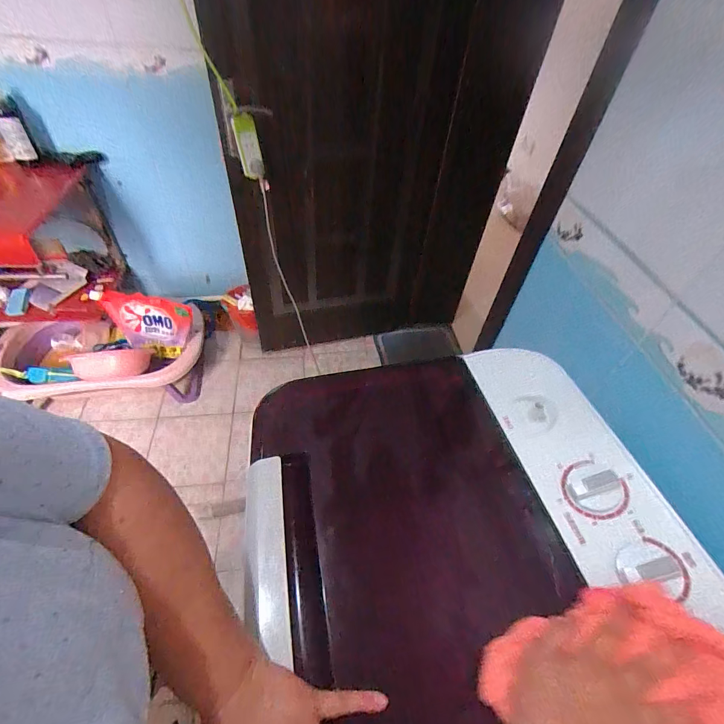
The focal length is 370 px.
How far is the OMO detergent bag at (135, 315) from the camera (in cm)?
147.7
